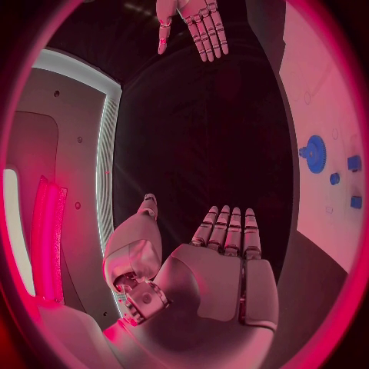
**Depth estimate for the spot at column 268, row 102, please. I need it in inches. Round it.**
15

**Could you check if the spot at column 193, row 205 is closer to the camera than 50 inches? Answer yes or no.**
yes

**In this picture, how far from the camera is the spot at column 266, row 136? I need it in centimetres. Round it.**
40

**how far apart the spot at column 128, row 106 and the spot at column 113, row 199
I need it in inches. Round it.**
37

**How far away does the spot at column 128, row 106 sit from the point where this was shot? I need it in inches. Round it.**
41

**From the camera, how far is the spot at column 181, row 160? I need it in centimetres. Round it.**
64

